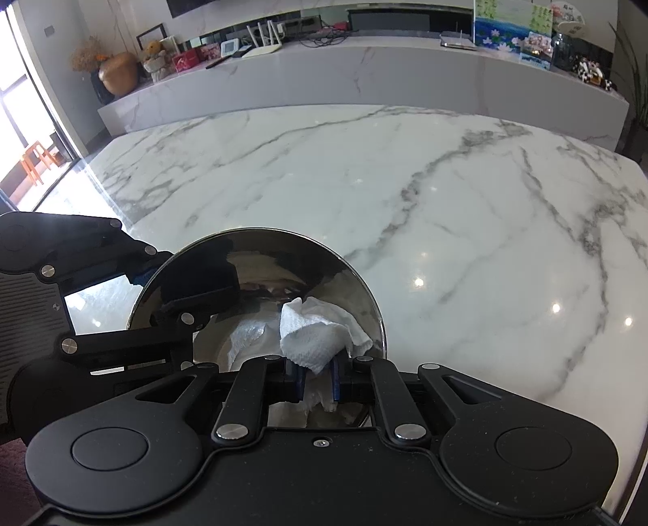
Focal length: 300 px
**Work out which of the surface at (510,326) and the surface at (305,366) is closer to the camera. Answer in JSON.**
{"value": "surface at (305,366)"}

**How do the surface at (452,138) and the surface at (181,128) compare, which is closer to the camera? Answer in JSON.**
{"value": "surface at (452,138)"}

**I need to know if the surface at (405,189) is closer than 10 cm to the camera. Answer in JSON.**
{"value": false}

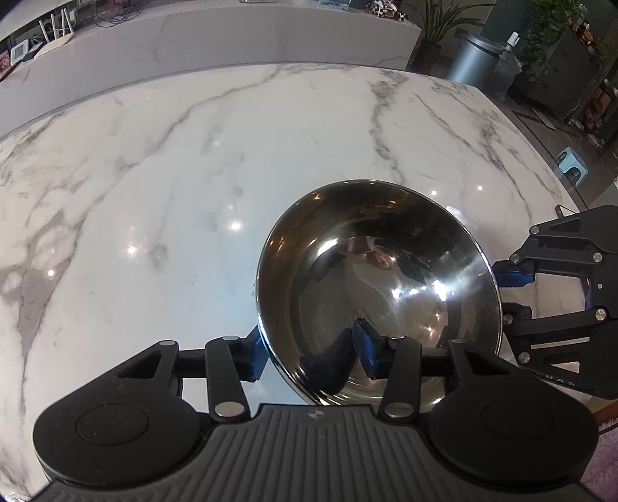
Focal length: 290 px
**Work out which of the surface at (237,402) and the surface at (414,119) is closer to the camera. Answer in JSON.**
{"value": "surface at (237,402)"}

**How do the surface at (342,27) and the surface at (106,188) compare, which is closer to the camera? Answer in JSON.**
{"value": "surface at (106,188)"}

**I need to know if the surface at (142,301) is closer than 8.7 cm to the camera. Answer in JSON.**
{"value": false}

